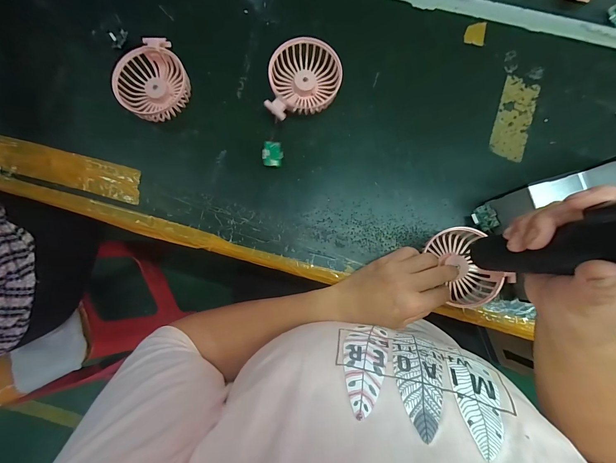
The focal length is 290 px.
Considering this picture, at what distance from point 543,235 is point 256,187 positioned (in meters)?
0.29

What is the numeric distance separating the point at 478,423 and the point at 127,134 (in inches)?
19.48

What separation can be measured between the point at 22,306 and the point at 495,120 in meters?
0.72

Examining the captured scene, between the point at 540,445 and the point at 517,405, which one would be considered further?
the point at 517,405

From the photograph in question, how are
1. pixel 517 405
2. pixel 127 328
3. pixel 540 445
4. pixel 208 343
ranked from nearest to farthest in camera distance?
pixel 540 445, pixel 517 405, pixel 208 343, pixel 127 328

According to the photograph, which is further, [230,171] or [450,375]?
[230,171]

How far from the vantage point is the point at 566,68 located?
0.37 m

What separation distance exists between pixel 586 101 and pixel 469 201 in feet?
0.67

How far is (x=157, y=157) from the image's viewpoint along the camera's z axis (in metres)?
0.38

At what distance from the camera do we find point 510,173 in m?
0.37

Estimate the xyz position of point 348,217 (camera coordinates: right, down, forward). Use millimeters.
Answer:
(52, -18, 365)

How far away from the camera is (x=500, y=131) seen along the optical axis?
0.37 m

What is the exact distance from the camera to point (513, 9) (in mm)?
396

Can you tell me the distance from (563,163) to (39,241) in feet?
2.55

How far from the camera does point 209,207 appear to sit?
0.37 meters

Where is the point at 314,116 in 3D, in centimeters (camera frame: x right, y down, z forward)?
(0.9, -15.0, 37.7)

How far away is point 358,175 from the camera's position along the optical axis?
14.57 inches

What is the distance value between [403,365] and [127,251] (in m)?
0.80

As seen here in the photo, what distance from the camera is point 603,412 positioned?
0.778 ft

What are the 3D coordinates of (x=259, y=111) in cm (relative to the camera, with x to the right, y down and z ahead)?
(-6.5, -15.9, 38.2)

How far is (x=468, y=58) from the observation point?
383 millimetres

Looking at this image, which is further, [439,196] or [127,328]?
[127,328]

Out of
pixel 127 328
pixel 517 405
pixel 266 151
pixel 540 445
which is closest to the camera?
pixel 540 445
